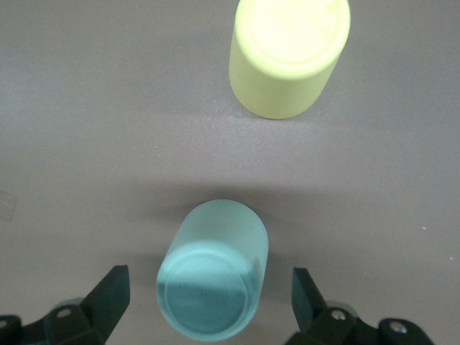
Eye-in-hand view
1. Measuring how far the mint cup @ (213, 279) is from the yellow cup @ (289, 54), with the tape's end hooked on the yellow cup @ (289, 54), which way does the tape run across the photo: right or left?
left
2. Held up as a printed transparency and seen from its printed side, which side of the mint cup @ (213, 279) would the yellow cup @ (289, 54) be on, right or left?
right
